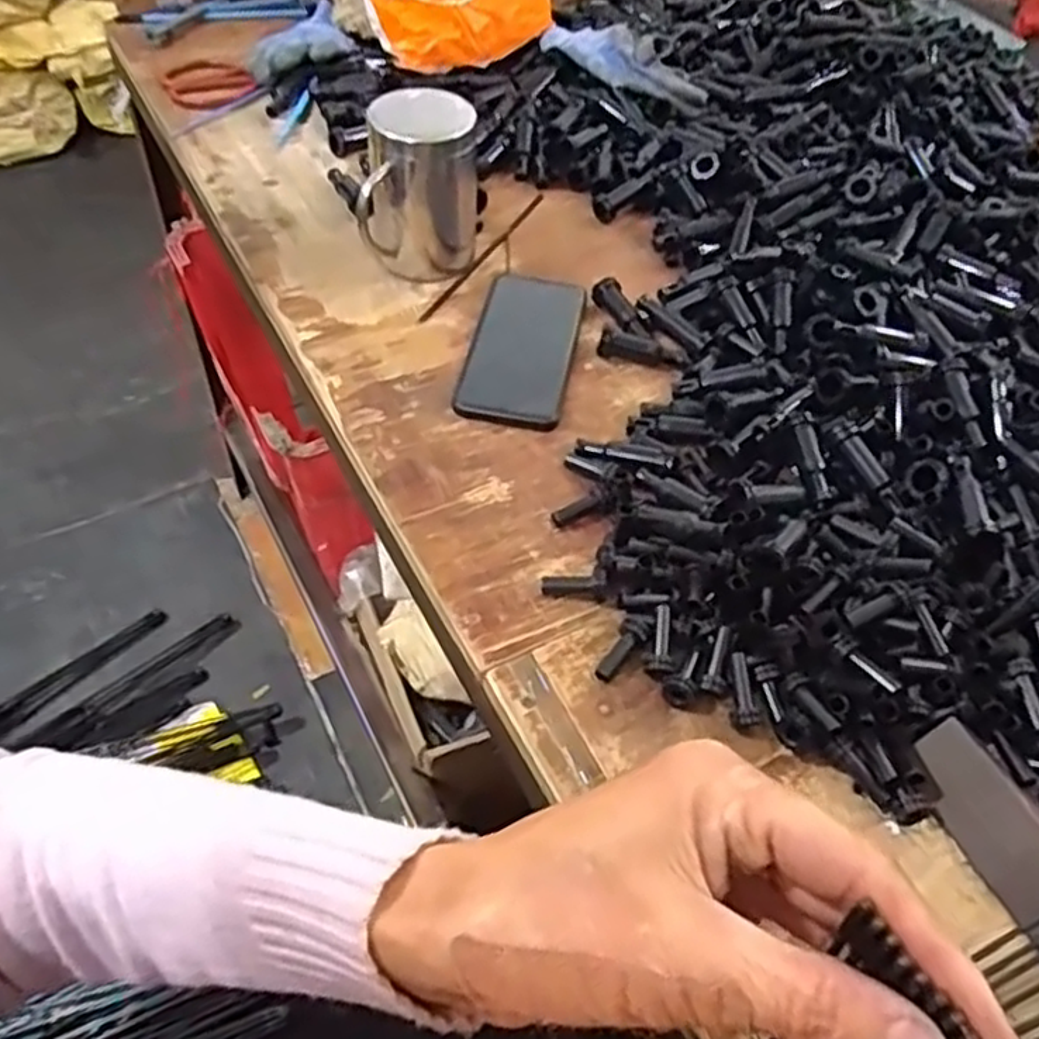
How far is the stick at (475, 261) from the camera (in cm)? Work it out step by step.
Edges: (544, 195), (419, 322)
True size across the view ≈ 15.0 cm
Apparent size = √((544 − 419)² + (322 − 195)²) = 178 px
Focal length ≈ 890 px
Depth = focal length × true size ÷ apparent size = 890 × 15.0 ÷ 178 = 75.0 cm
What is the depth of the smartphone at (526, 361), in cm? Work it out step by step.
Edges: (535, 277), (502, 424)
True size across the view ≈ 11.2 cm
Apparent size = √((535 − 502)² + (424 − 277)²) = 151 px
Depth = focal length × true size ÷ apparent size = 890 × 11.2 ÷ 151 = 66.0 cm
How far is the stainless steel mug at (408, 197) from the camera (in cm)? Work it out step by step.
Edges: (419, 87), (419, 282)
True size across the view ≈ 15.2 cm
Apparent size = 282 − 87 = 195 px
Depth = focal length × true size ÷ apparent size = 890 × 15.2 ÷ 195 = 69.4 cm
